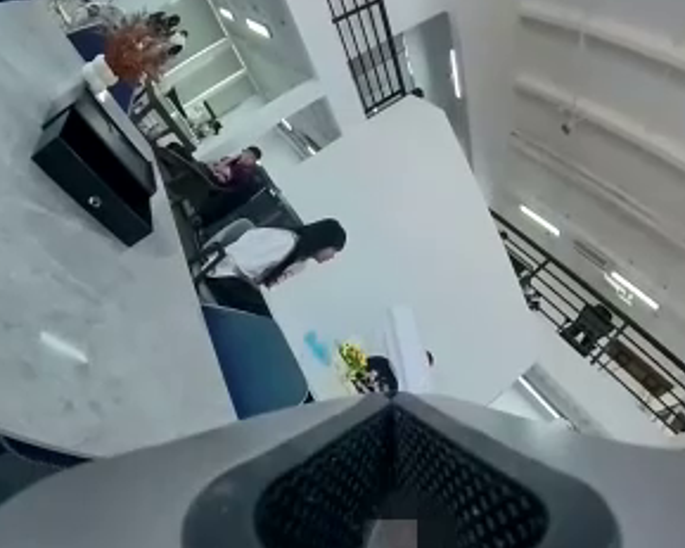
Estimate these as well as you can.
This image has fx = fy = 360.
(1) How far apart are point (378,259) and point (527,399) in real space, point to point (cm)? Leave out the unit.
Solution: 247
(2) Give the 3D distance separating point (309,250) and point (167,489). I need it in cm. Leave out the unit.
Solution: 188
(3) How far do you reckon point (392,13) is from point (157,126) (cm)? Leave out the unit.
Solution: 334
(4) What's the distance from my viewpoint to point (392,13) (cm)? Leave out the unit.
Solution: 397
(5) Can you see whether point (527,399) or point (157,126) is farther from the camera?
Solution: point (527,399)
